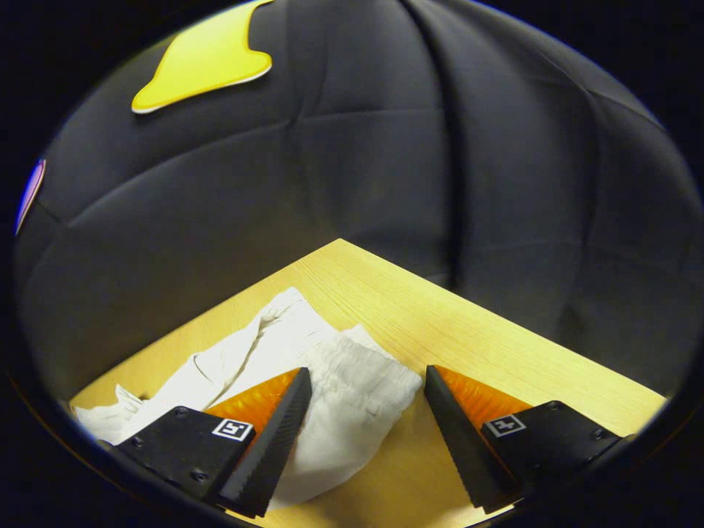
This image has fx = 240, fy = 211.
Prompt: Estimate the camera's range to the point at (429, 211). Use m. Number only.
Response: 0.375

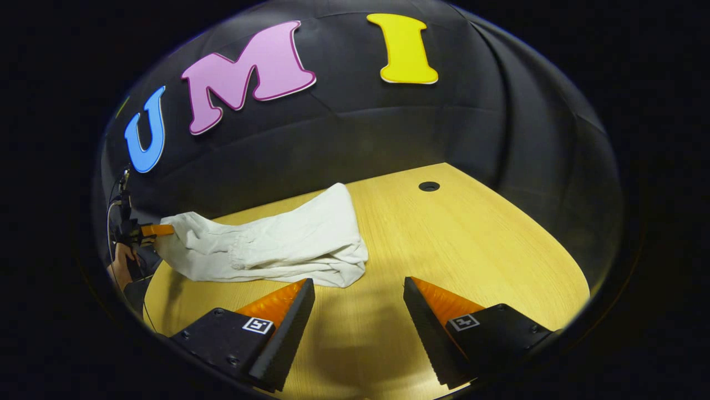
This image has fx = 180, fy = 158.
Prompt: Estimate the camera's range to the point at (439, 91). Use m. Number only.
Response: 0.361

